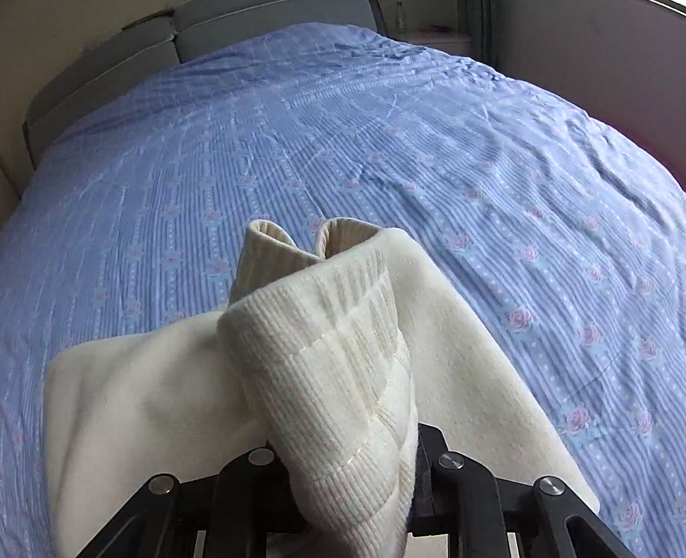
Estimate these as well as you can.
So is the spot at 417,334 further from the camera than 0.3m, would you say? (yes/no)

No.

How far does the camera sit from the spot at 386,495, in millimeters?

~58mm.

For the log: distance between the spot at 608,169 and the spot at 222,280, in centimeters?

~50.3cm.

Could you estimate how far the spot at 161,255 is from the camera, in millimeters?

~328mm.

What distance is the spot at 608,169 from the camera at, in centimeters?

~33.9cm.

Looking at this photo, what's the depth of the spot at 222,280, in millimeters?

~288mm.

